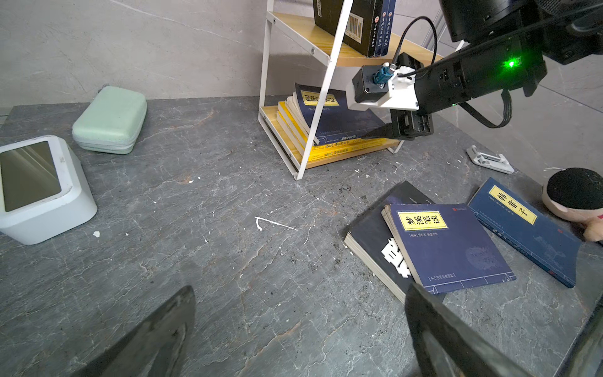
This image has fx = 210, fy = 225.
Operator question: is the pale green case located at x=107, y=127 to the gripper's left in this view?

Yes

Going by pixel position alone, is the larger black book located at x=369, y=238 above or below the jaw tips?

The larger black book located at x=369, y=238 appears above the jaw tips in the photo.

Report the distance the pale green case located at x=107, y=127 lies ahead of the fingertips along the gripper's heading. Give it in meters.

The pale green case located at x=107, y=127: 0.281 m.

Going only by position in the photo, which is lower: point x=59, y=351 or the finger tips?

Point x=59, y=351 is lower in the photo.

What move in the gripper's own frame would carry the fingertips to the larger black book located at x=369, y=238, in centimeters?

Move the gripper 10.9 cm right, 13.6 cm down and 19.1 cm forward.

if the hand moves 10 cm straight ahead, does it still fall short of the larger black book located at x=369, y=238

Yes

